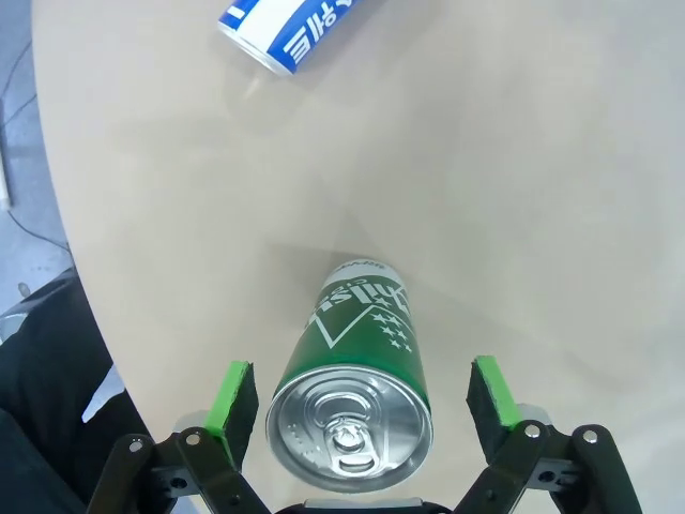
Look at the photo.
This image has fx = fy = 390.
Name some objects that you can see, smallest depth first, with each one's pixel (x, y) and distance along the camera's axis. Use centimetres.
- green soda can: [349, 411], 11.1 cm
- blue and white can: [279, 34], 16.1 cm

